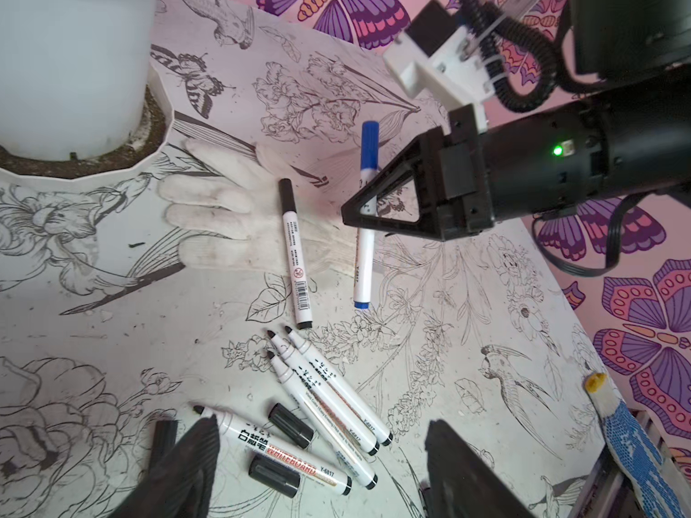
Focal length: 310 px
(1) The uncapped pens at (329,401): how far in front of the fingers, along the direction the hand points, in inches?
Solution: 4.3 inches.
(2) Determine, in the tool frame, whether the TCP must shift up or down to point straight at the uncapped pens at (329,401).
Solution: Down.
